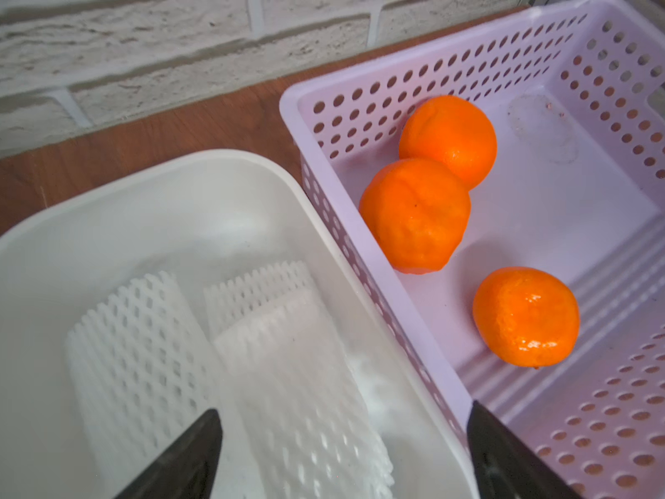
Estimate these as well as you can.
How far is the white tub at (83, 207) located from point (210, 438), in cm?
13.6 cm
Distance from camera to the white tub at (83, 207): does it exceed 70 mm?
Yes
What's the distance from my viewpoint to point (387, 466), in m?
0.139 m
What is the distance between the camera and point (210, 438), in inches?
3.4 in
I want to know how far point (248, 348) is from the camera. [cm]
16.2 cm
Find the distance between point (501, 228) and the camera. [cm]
24.4 cm
